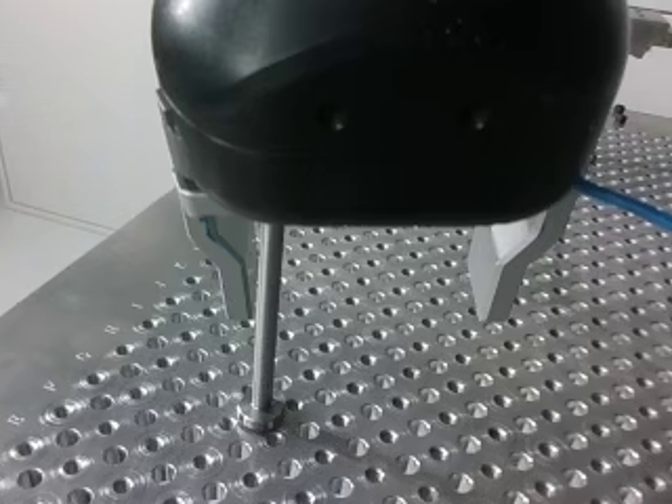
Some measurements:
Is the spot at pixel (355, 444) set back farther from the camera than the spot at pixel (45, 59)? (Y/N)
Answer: N
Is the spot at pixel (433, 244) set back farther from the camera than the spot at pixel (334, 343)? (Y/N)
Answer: Y
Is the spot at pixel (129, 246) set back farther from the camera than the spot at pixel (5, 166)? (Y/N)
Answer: N
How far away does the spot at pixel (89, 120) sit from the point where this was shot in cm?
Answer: about 143.9 cm
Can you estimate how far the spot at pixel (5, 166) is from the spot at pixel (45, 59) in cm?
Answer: about 34.8 cm
